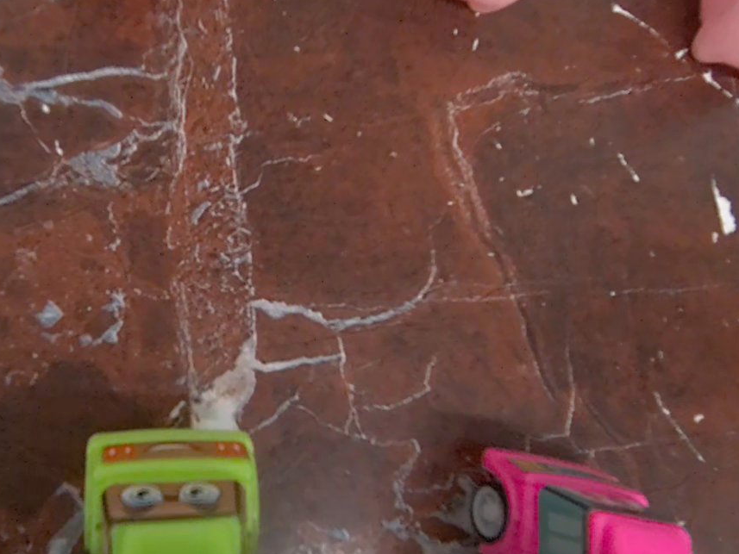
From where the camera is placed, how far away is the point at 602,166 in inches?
6.52

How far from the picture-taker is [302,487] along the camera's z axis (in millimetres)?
120

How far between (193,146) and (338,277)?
0.041 metres

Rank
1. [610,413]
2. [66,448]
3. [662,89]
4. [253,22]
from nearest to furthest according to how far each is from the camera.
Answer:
[66,448] → [253,22] → [610,413] → [662,89]

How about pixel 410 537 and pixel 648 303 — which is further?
pixel 648 303

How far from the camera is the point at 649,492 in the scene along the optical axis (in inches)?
6.27

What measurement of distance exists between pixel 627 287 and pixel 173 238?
109 mm

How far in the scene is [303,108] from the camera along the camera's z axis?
130mm

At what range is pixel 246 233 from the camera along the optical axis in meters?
0.120

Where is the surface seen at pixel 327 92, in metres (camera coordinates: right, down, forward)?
(-0.011, -0.039, 0.133)

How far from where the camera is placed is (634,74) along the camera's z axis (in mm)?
174

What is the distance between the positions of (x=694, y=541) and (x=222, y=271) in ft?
0.404

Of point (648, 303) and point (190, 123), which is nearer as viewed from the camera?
point (190, 123)

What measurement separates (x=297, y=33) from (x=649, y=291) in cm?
10.2

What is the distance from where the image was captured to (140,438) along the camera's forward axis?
0.096 meters

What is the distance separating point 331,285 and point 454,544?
0.186 ft

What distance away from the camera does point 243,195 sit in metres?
0.121

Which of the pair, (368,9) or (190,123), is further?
(368,9)

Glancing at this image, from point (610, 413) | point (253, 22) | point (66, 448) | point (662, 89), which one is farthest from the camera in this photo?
point (662, 89)

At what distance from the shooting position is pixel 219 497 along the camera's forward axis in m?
0.086

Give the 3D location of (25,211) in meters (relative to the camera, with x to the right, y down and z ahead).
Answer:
(-0.066, -0.012, 0.099)

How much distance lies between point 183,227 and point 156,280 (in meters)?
0.012

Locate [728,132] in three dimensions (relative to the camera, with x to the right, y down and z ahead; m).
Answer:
(0.086, -0.035, 0.186)
